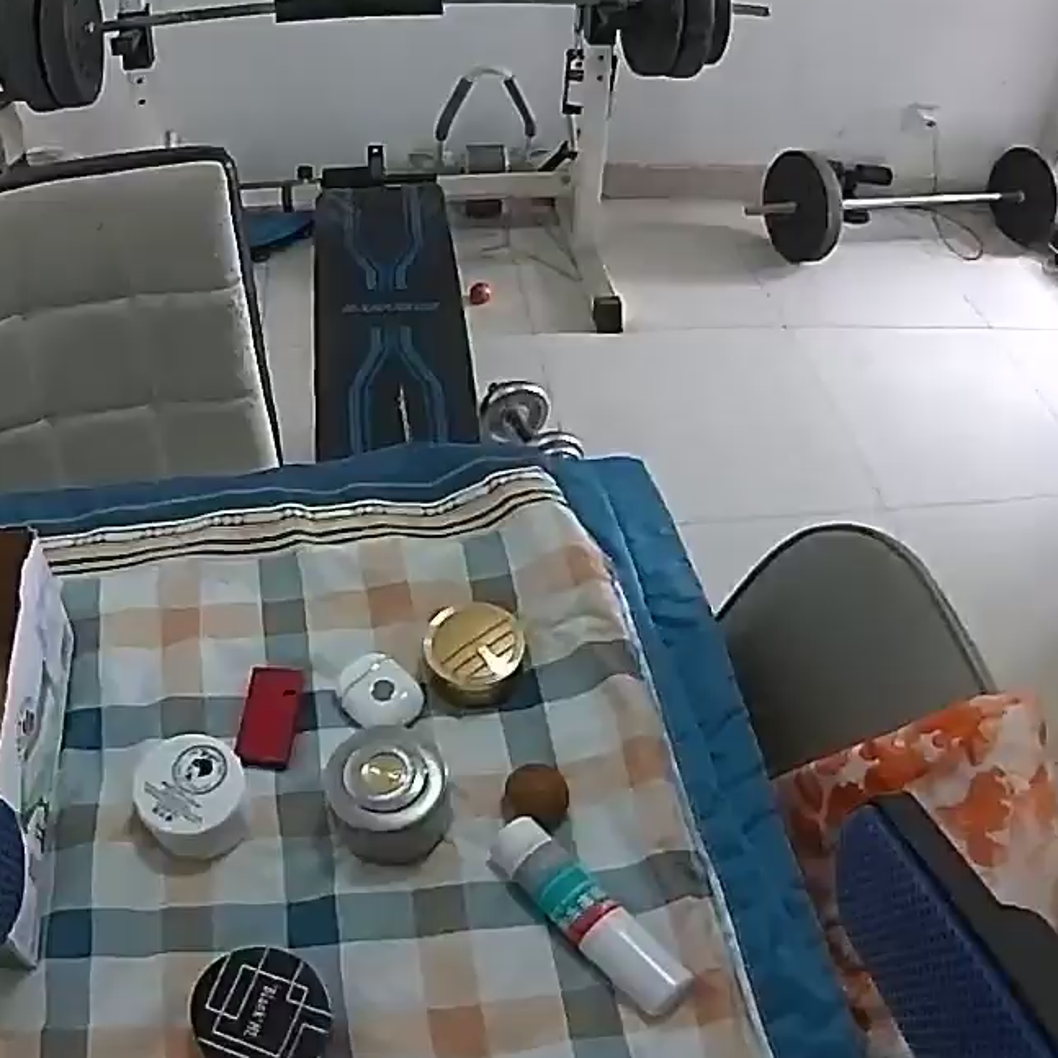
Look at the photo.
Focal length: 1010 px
Prompt: Should a centred tool travel away from or towards the left side of the frame to grab the red flat case at (x=272, y=715)?
Response: towards

Prompt: If you tore the picture into two strips with a vertical tear separating the white round jar at (x=190, y=793) from the grey chair at (x=860, y=646), which strip would the grey chair at (x=860, y=646) be on, the left or right strip?
Response: right

Prompt: Would moving the grey chair at (x=860, y=646) rightward in the camera view bring it horizontally closer to the brown ball at (x=537, y=793)?
Response: no

